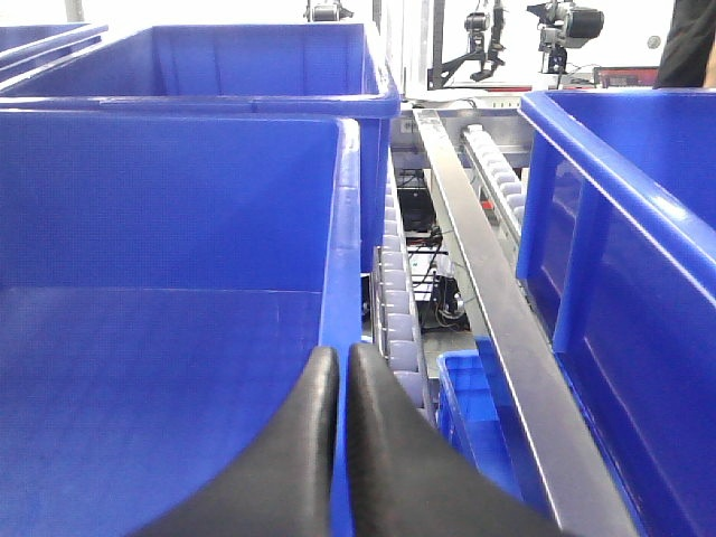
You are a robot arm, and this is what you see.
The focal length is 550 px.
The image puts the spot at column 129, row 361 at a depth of 41.8cm.
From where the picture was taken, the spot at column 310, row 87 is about 90.2cm away.
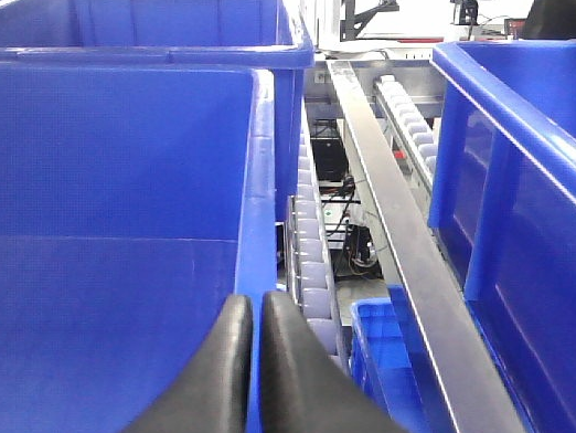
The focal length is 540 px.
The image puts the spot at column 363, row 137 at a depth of 67.3cm.
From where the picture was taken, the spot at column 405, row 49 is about 97.6cm away.
